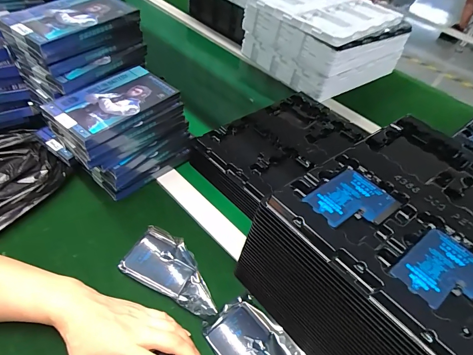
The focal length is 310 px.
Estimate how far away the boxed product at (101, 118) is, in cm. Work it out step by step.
Opposite edges: (58, 132), (169, 86)
Physical span ≈ 17.1 cm
Span in the image = √((169 - 58)² + (132 - 86)²) = 120 px
Depth = focal length × physical span / span in the image = 310 × 17.1 / 120 = 44.2 cm
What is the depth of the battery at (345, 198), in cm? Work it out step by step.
Opposite edges: (302, 198), (399, 206)
Physical span ≈ 10.1 cm
Span in the image = √((399 - 302)² + (206 - 198)²) = 97 px
Depth = focal length × physical span / span in the image = 310 × 10.1 / 97 = 32.3 cm
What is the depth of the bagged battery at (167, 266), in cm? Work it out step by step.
Opposite edges: (124, 256), (217, 311)
Physical span ≈ 15.0 cm
Span in the image = √((217 - 124)² + (311 - 256)²) = 108 px
Depth = focal length × physical span / span in the image = 310 × 15.0 / 108 = 43.1 cm
